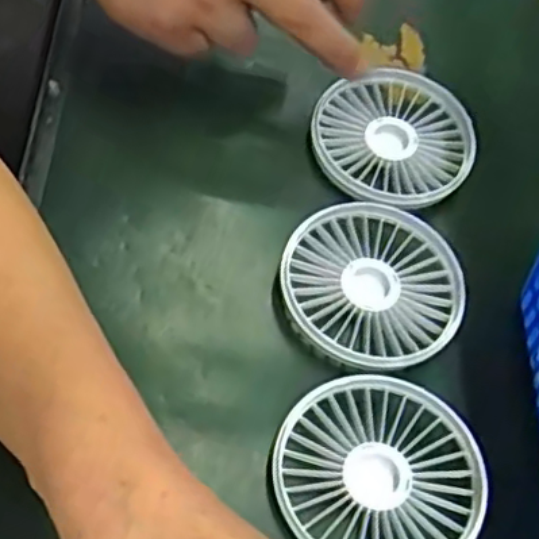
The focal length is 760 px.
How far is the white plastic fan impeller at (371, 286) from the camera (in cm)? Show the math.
Opposite edges: (278, 286), (465, 286)
Physical size ≈ 9.2 cm
Size in pixels = 465 - 278 = 187 px
Distance from the camera = focal length × physical size / size in pixels = 760 × 9.2 / 187 = 37.4 cm
